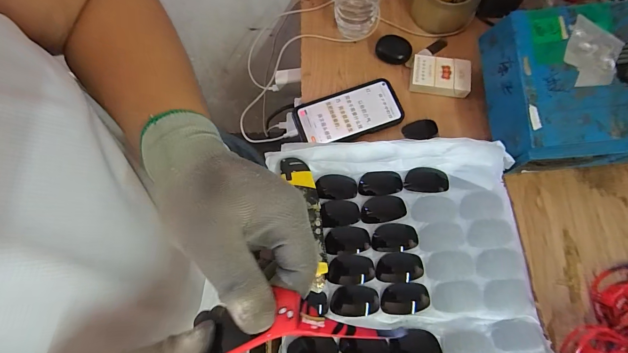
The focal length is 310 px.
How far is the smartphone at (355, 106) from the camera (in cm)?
49.4
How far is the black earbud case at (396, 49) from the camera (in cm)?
51.8
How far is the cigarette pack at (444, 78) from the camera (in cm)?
49.8
